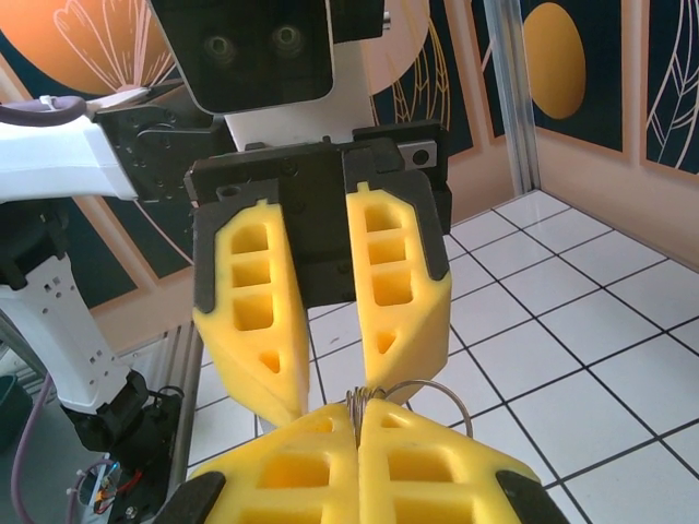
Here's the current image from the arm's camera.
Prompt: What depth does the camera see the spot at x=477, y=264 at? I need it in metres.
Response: 0.706 m.

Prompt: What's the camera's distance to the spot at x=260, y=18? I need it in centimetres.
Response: 11.4 cm.

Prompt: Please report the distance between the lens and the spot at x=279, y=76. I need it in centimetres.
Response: 12.9 cm.

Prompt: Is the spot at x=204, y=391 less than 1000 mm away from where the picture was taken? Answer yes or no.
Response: Yes.

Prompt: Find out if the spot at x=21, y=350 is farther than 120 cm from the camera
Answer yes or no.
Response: No.

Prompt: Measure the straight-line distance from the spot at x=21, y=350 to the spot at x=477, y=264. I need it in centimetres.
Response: 79.0 cm.

